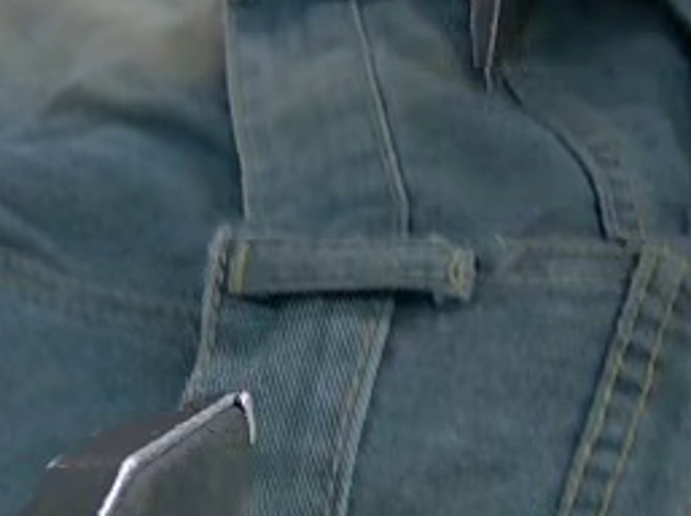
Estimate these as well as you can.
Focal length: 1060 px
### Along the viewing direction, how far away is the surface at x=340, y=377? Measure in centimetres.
roughly 23.0 cm

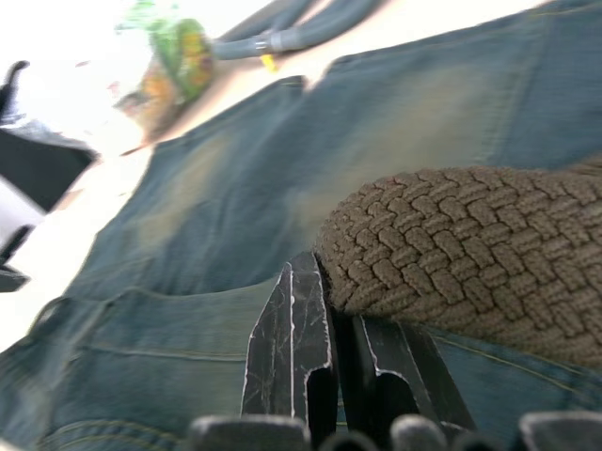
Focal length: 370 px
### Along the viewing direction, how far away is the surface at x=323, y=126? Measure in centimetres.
roughly 28.2 cm

